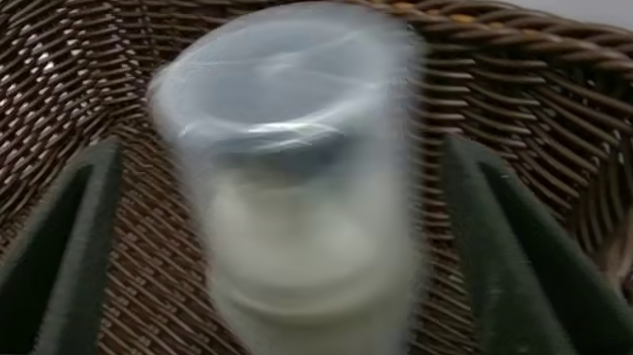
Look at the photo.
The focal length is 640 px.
Determine whether pixel x=592, y=207 is located at a distance greater than 100 mm from the camera. Answer yes or no.
Yes.
Depth reading at pixel x=531, y=171? Reply in plain English.
230 mm, roughly.
Camera-to-pixel x=548, y=204 range? Reply in plain English.
It's about 228 mm away.
